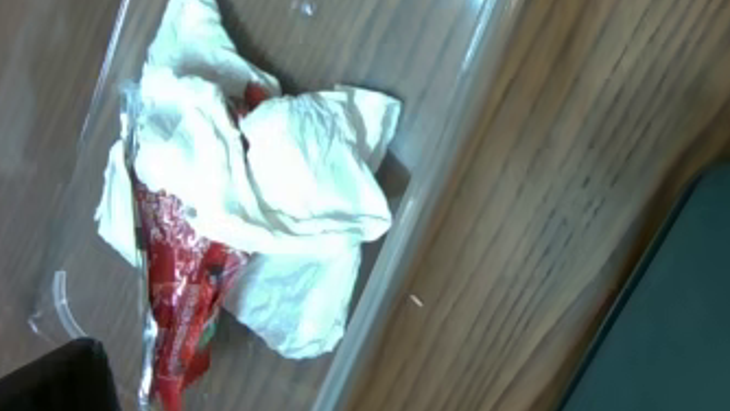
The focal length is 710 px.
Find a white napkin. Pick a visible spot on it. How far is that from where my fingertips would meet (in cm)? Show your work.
Where the fingertips would meet: pixel (448, 380), depth ≈ 9.5 cm
White napkin: pixel (278, 197), depth ≈ 26.0 cm
Forward = object depth - fingertip depth = 26.0 - 9.5 = 16.5 cm
Right of the fingertips ≈ -6.3 cm
Down from the fingertips ≈ -0.6 cm
Distance = √(forward² + right² + down²) = √(16.5² + (-6.3)² + (-0.6)²) = 17.7 cm
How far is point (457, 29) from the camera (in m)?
0.271
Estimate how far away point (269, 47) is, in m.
0.294
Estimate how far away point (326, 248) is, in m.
0.258
